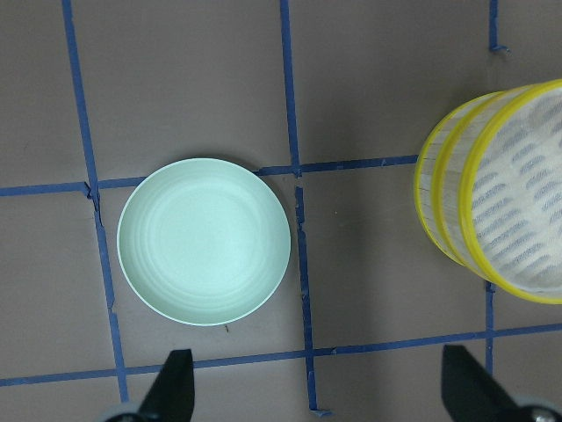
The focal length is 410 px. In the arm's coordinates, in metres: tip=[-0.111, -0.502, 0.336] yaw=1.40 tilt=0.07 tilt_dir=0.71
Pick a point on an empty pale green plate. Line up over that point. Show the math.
Empty pale green plate: pixel (204, 240)
Spot straight below the gripper: (279, 219)
Offset right in the image ≈ -0.091 m
Offset up in the image ≈ -0.026 m
Image right, in the arm's axes = (cos(yaw), sin(yaw)) = (cos(1.40), sin(1.40)) = (0.170, 0.985)
Image up, in the arm's axes = (-sin(yaw), cos(yaw)) = (-0.985, 0.170)
Move = offset right * image right + offset up * image up = -0.091 * (0.170, 0.985) + (-0.026) * (-0.985, 0.170) = (0.010, -0.094) m
Goal = tip + move = (-0.111, -0.502) + (0.010, -0.094) = (-0.101, -0.596) m
Distance to move = sqrt(0.010^2 + (-0.094)^2) = 0.095 m
Lined up to begin with (within 0.02 m)? 0.095 >= 0.02, so no
